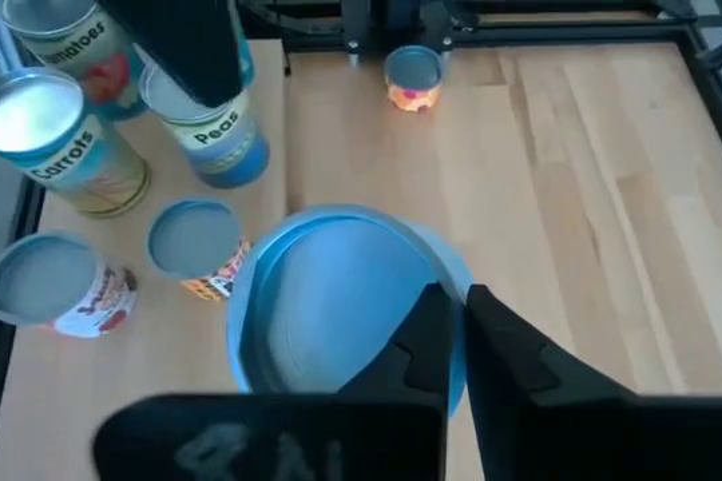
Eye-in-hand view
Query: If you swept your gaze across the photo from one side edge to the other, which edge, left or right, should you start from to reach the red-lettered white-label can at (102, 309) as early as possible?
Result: left
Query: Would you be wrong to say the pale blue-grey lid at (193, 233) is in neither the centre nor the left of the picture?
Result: yes
